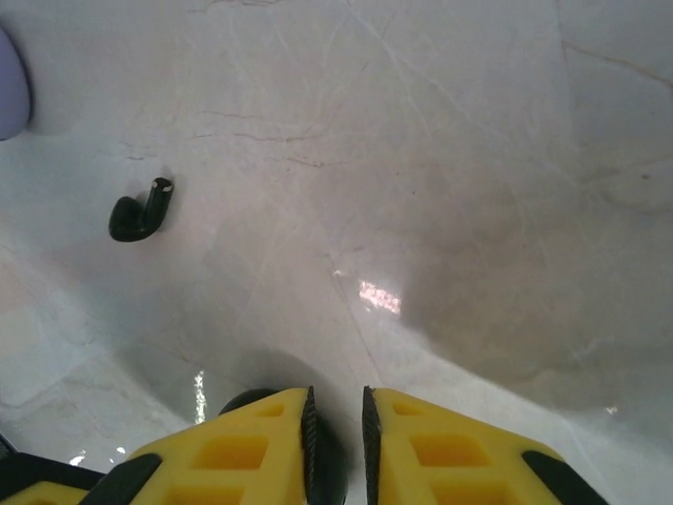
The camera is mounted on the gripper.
**Question:** What's the additional depth of the black earbud seen at (140, 214) compared with pixel (444, 220)? Give it in cm. Round it. Digits only.
**Answer:** 5

**Question:** How far away does pixel (344, 429) sit from the point where this was shot? Give it in cm. Round it. Digits only.
**Answer:** 13

**Question:** For this image, is pixel (228, 274) less than 30 centimeters away from the camera? Reply YES or NO.
**Answer:** YES

